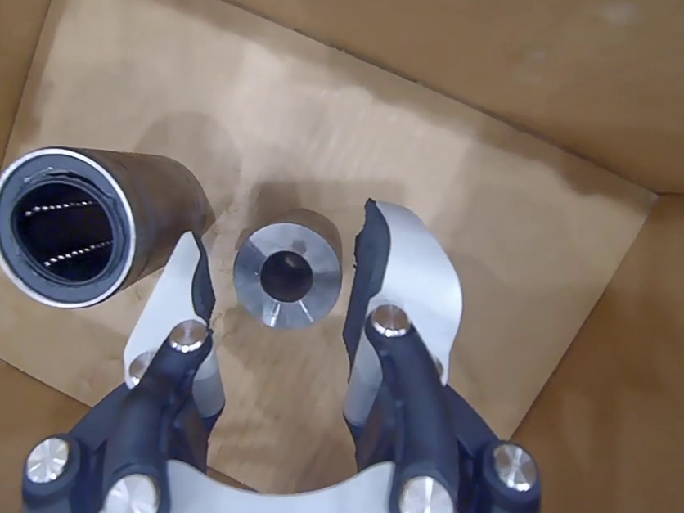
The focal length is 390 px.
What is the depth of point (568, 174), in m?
0.159
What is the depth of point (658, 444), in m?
0.116
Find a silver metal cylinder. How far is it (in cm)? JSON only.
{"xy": [75, 223], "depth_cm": 13.3}
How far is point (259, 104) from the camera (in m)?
0.171
